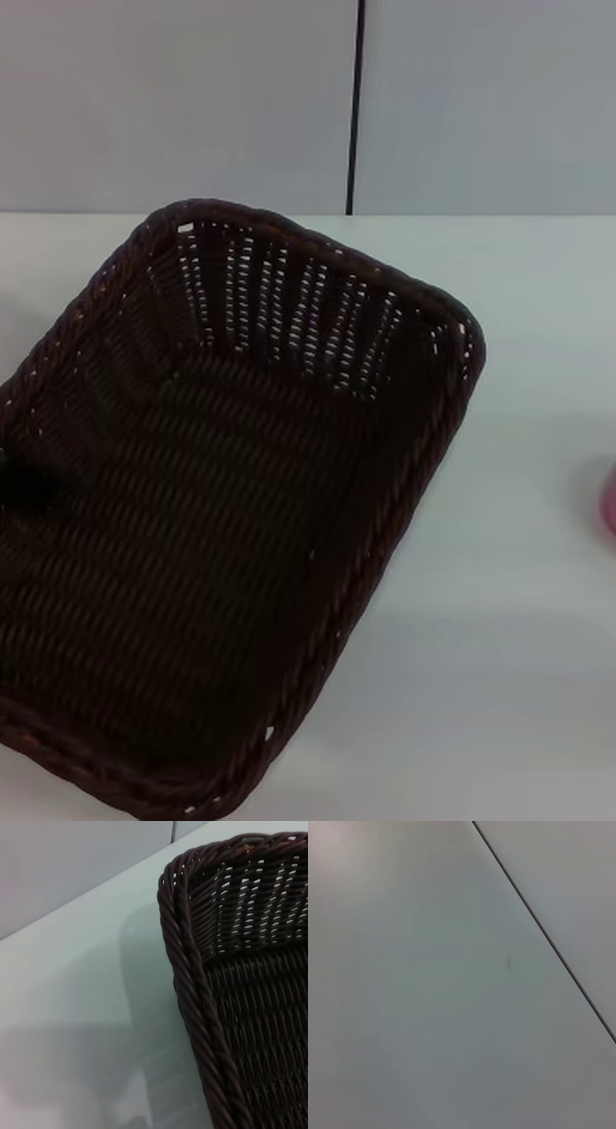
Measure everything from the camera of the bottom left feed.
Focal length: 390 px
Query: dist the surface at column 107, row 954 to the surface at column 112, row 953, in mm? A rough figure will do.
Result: 5 millimetres or so.
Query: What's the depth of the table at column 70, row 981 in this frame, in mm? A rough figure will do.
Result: About 362 millimetres.
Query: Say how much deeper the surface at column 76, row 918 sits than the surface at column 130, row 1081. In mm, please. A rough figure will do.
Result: By about 65 millimetres.
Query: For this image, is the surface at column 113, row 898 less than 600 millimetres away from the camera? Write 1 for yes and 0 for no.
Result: 1
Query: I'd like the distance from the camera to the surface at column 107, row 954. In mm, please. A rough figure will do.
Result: That's 376 millimetres.
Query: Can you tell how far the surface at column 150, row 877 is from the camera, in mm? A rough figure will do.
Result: The camera is 414 millimetres from the surface at column 150, row 877.
